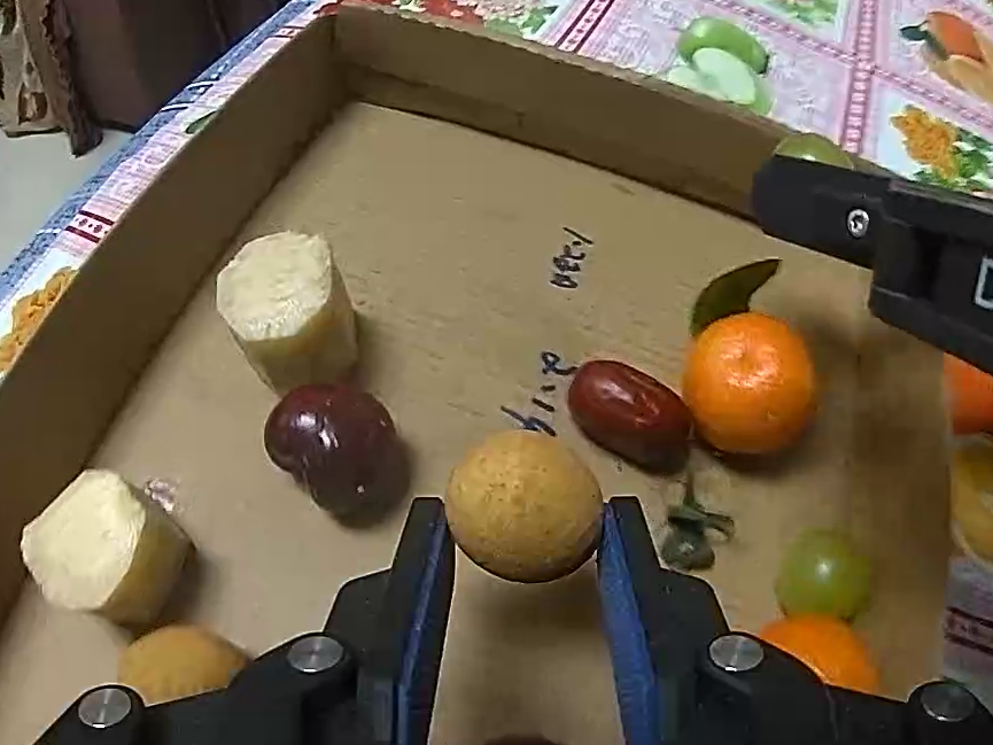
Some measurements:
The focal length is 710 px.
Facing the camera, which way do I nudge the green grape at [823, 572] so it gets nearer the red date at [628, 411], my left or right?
Right.
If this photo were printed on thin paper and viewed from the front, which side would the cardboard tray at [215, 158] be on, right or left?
Left.
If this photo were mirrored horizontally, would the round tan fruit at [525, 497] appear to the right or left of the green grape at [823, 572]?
Right.
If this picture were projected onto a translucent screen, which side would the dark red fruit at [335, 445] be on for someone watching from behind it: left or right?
Right.
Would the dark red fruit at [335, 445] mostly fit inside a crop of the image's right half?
No.
